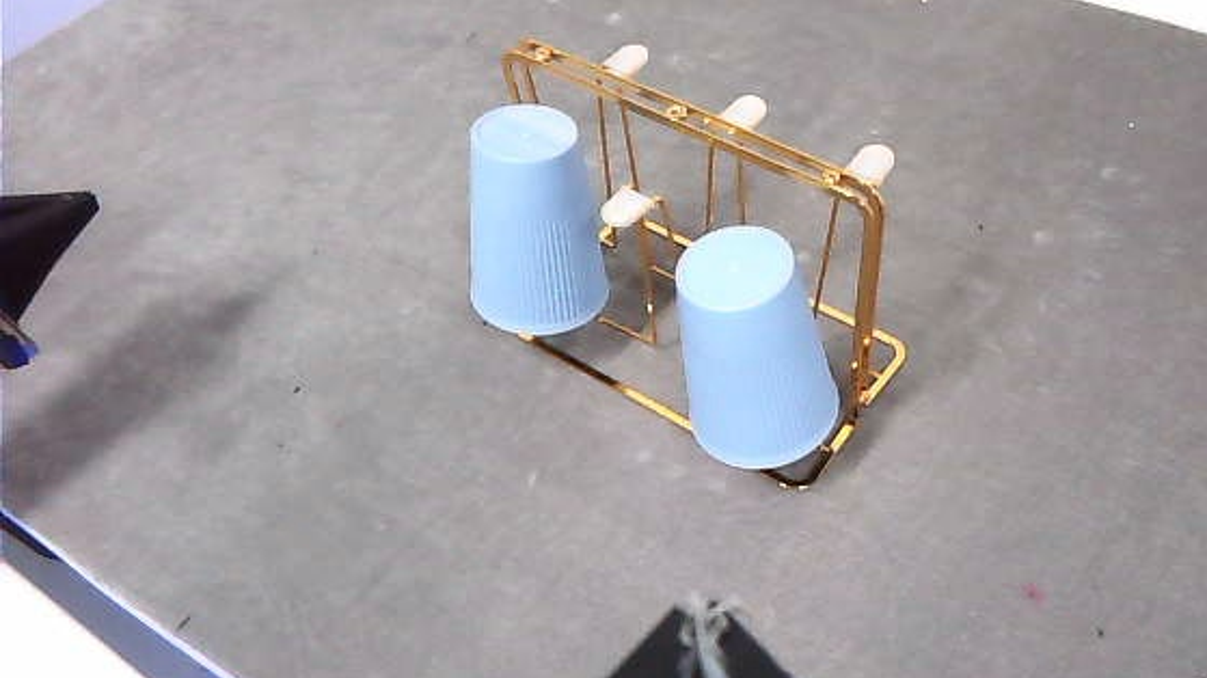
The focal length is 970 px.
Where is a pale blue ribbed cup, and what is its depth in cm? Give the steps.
Position in the image: (540, 281)
Edge pixels: (539, 106), (539, 333)
Span in pixels = 333 − 106 = 227 px
Physical span ≈ 11.7 cm
Depth = focal length × physical span / span in pixels = 970 × 11.7 / 227 = 50.0 cm
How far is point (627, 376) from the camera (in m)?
0.594
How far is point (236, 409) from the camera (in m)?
0.591
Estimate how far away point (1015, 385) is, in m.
0.578
